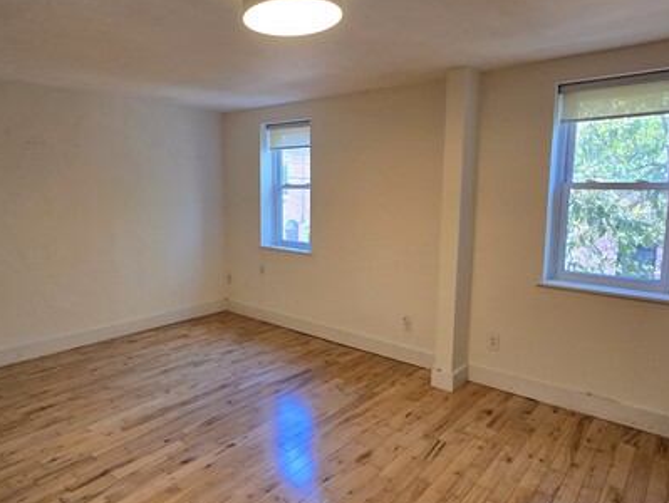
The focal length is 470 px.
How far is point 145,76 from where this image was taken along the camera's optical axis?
10.7 ft

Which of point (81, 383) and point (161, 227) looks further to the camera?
point (161, 227)

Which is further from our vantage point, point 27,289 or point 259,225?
point 259,225

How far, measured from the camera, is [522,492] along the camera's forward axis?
2.36 m

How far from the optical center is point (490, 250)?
3464 mm

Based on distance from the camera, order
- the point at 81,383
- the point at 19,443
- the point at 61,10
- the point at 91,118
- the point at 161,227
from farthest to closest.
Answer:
the point at 161,227
the point at 91,118
the point at 81,383
the point at 19,443
the point at 61,10

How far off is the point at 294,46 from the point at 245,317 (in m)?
3.23

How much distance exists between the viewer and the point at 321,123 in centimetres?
426

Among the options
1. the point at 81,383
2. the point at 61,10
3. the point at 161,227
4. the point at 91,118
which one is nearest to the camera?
the point at 61,10

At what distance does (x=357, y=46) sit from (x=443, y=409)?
2328 mm

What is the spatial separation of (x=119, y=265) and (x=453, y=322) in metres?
3.04

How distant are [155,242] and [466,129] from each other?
3081mm

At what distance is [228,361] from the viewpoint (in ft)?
12.6

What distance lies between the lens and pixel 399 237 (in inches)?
153

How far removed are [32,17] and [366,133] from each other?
2.53 metres

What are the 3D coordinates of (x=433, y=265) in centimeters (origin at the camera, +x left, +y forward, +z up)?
(-74, 370, -11)

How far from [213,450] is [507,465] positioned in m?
1.60

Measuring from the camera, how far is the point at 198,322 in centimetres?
487

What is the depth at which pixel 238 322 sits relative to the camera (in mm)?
4925

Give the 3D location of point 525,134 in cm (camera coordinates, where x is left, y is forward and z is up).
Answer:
(-125, 323, 77)

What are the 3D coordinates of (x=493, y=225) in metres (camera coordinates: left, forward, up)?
(-1.11, 3.43, 0.18)

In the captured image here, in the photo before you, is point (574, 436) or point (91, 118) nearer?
point (574, 436)

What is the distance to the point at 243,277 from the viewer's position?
5175 mm
